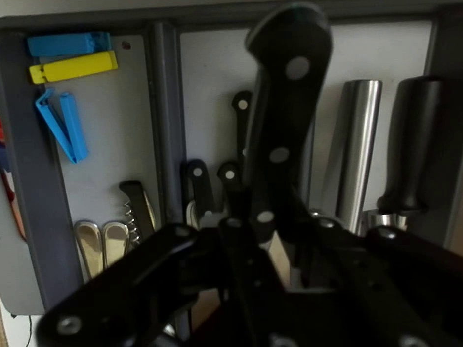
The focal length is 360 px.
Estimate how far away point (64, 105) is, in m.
0.279
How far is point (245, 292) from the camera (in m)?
0.086
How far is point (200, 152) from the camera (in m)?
0.312
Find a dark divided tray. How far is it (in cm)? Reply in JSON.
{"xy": [459, 11], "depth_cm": 24.6}
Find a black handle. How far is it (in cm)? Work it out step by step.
Pixel: (416, 106)
Endpoints: (400, 214), (419, 77)
Span in pixels = √((419 − 400)² + (214 − 77)²) = 138 px
Physical span ≈ 11.1 cm
Depth = focal length × physical span ÷ span in pixels = 360 × 11.1 ÷ 138 = 29.0 cm
